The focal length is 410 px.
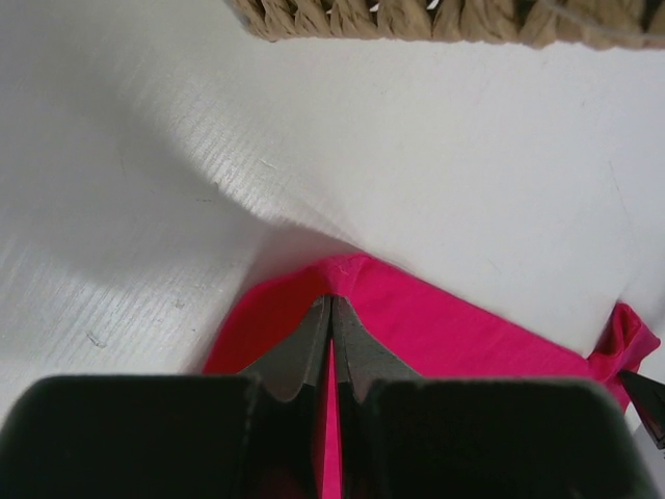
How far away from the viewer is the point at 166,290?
5.81 inches

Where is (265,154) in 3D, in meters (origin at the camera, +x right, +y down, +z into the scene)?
(-0.026, -0.037, 0.147)

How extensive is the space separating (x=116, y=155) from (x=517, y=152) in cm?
19.7

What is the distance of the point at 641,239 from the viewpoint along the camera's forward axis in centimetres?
37.4

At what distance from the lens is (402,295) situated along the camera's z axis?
0.218 meters

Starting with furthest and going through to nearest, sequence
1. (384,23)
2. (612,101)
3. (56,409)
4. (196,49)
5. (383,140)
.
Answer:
(612,101) → (383,140) → (196,49) → (384,23) → (56,409)

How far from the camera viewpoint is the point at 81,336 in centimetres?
13.8

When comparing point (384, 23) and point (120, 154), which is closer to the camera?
point (384, 23)

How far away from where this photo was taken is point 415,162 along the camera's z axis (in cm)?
18.7

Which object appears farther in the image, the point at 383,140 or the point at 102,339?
the point at 383,140

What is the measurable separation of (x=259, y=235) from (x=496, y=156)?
13.5cm

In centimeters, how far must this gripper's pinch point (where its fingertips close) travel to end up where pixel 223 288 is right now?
4.4

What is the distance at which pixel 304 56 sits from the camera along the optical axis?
14.0 centimetres

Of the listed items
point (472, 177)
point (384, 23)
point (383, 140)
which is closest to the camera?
point (384, 23)

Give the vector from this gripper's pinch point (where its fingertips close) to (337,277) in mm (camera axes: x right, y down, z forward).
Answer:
(2, -8, 31)

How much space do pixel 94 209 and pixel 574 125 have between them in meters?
0.254

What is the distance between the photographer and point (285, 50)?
0.135 m

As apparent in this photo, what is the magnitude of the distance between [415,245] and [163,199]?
125 millimetres

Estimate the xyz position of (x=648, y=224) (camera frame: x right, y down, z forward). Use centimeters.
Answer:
(28.5, -2.9, 36.8)

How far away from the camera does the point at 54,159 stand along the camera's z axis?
0.373ft

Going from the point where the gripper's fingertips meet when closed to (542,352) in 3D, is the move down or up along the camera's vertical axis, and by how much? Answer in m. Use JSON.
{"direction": "down", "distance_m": 0.068}

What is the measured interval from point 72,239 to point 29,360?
0.144 ft

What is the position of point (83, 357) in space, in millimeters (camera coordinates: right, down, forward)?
(-88, 35, 141)

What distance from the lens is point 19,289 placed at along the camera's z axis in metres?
0.122

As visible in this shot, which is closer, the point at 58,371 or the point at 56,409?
the point at 56,409

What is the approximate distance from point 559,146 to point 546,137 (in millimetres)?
18

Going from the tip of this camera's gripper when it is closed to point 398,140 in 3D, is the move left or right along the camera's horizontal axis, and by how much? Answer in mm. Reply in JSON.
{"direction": "right", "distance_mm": 29}
